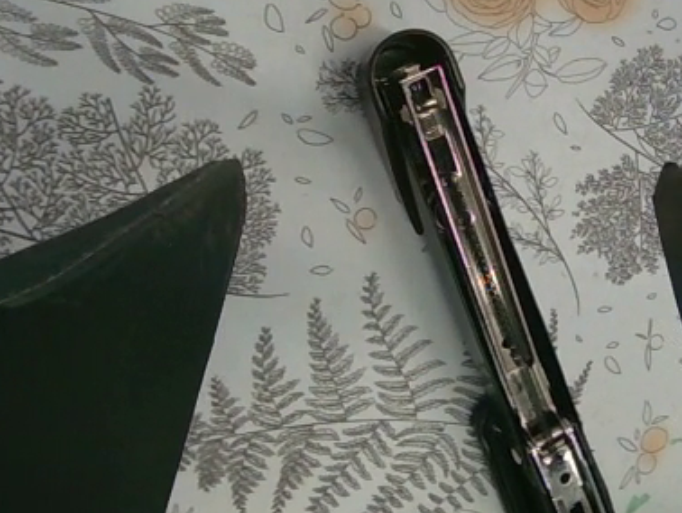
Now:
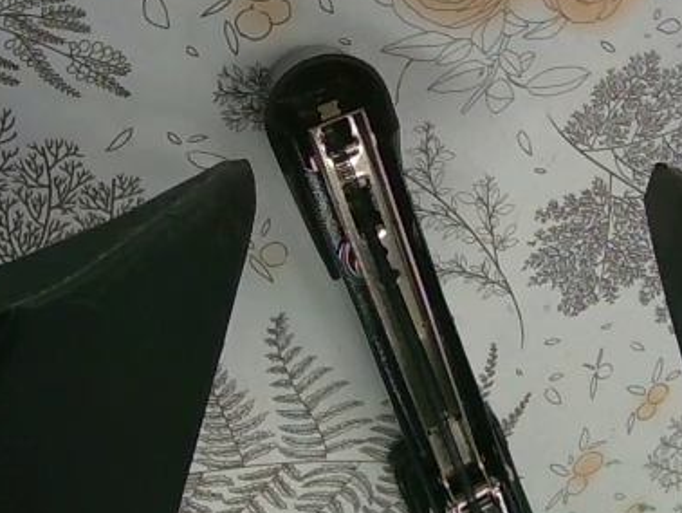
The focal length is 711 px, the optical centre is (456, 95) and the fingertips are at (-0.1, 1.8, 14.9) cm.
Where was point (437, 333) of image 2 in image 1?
[510, 281]
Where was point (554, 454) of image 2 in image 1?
[621, 427]
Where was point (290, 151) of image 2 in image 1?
[377, 118]
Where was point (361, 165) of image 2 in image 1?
[439, 120]
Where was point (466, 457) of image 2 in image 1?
[542, 404]
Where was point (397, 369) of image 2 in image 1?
[480, 313]
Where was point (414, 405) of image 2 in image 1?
[494, 349]
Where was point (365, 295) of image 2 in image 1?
[449, 245]
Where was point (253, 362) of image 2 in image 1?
[351, 318]
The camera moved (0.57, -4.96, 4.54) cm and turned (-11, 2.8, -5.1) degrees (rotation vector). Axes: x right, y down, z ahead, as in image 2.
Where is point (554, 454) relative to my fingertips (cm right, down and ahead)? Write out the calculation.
In image 1: (621, 427)
Lens distortion: small
Without the rotation = (621, 427) rotated by (11, -2.8, 5.1) degrees = (553, 281)
Parallax in y = 281 - 454 = -173 px
Pixels from centre = 281 - 95 = 186 px
Depth = (focal length · move down - pixels from centre · move ahead) / parallax = (711 · (-4.96) - 186 · 4.54) / (-173) = (-3526.56 - 844.44) / (-173) = -4371 / (-173) = 25.3 cm
Right of the camera = (x - centre x) · depth / focal length = (554 - 456) · 25.3 / 711 = 3.5 cm
Down from the camera = (y - centre y) · depth / focal length = (454 - 95) · 25.3 / 711 = 12.8 cm
From the fingertips = (right, down, depth) - fingertips = (3.5, 12.8, 25.3) - (-0.1, 1.8, 14.9) = (3.6, 11.0, 10.4) cm
Would the fingertips close on that exact spot? no
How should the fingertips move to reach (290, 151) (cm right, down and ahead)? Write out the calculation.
In image 1: (377, 118)
Lens distortion: small
Without the rotation = (377, 118) rotated by (11, -2.8, 5.1) degrees = (345, -29)
Parallax in y = -29 - 151 = -180 px
Pixels from centre = -29 - 95 = -124 px
Depth = (focal length · move down - pixels from centre · move ahead) / parallax = (711 · (-4.96) - (-124) · 4.54) / (-180) = (-3526.56 - (-562.96)) / (-180) = -2963.6 / (-180) = 16.5 cm
Right of the camera = (x - centre x) · depth / focal length = (290 - 456) · 16.5 / 711 = -3.9 cm
Down from the camera = (y - centre y) · depth / focal length = (151 - 95) · 16.5 / 711 = 1.3 cm
From the fingertips = (right, down, depth) - fingertips = (-3.9, 1.3, 16.5) - (-0.1, 1.8, 14.9) = (-3.8, -0.5, 1.6) cm
Would the fingertips close on that exact spot? maybe
